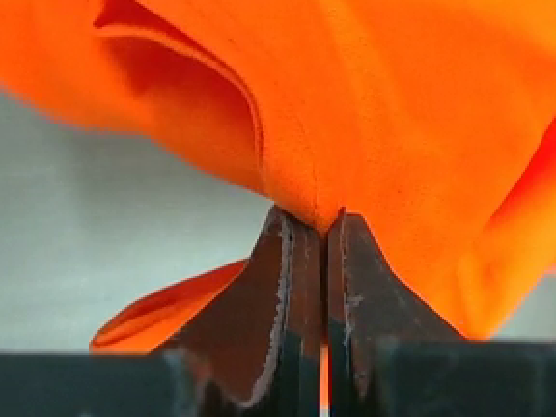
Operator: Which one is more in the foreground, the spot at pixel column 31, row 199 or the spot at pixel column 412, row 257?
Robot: spot at pixel column 412, row 257
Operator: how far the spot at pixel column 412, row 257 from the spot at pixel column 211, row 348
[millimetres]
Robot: 134
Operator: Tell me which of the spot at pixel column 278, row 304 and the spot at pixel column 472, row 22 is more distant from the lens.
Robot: spot at pixel column 472, row 22
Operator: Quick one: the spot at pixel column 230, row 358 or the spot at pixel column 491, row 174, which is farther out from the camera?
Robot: spot at pixel column 491, row 174
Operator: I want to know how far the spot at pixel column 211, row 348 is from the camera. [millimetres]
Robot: 80
